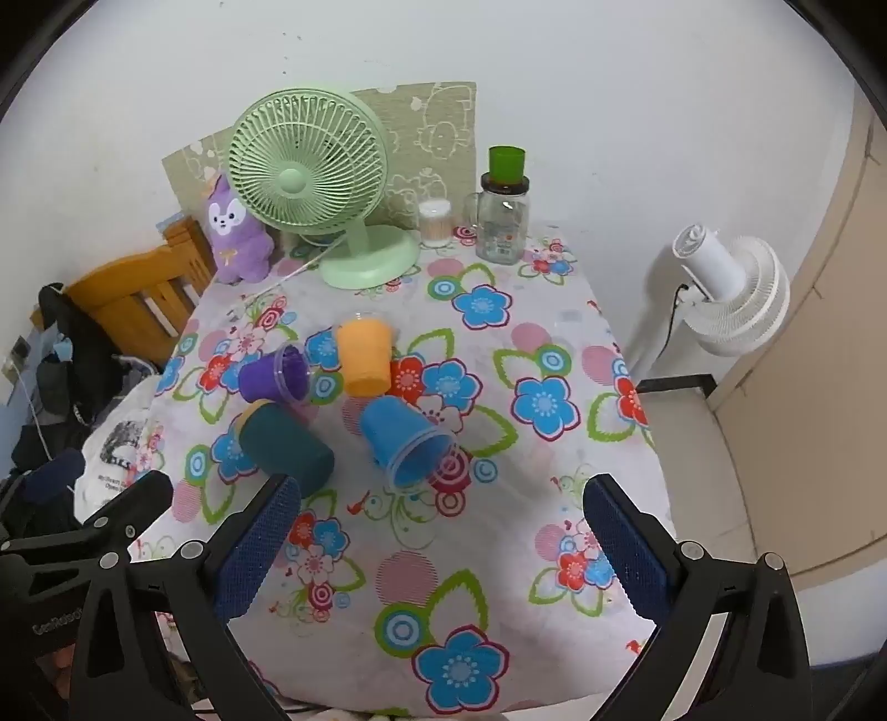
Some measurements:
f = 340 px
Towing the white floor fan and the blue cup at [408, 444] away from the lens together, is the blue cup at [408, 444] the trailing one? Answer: Yes
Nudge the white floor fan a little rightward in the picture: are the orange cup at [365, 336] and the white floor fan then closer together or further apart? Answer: Further apart
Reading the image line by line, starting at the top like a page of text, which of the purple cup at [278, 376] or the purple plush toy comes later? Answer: The purple cup
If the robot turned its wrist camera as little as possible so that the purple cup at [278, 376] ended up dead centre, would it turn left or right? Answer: Left
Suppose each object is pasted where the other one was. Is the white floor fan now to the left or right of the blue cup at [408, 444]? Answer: Left
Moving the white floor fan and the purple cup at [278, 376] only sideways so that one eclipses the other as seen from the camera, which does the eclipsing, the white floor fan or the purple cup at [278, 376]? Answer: The purple cup
